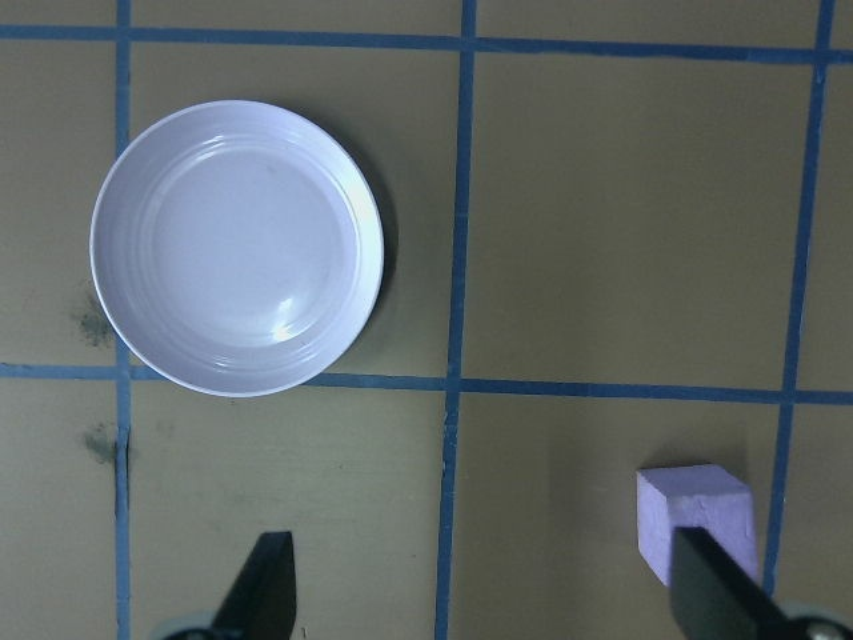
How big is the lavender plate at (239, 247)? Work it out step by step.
Physical size ~ 20.0 cm
Edges: (236, 100), (236, 396)
Size in pixels = 396 - 100 = 296 px
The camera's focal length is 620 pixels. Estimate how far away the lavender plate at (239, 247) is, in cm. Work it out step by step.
Depth = focal length * physical size / size in pixels = 620 * 20.0 / 296 = 41.9 cm
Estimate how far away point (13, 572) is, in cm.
46.7
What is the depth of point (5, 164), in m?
0.442
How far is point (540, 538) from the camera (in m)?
0.458
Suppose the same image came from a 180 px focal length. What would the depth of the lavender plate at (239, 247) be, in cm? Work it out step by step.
Depth = focal length * physical size / size in pixels = 180 * 20.0 / 296 = 12.2 cm
